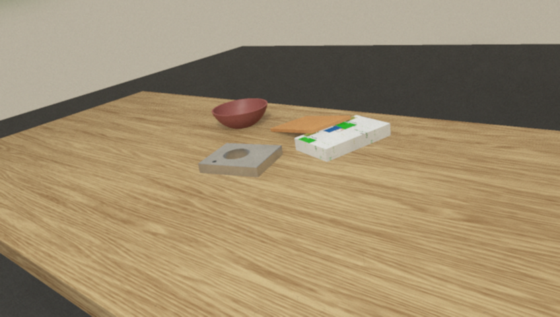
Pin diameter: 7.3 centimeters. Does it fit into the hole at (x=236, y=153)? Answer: no
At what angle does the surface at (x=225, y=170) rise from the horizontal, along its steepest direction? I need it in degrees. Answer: 90 deg
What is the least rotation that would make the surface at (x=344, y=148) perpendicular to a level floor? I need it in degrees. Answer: 0 deg
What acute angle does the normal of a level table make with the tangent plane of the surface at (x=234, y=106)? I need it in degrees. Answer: 26 deg
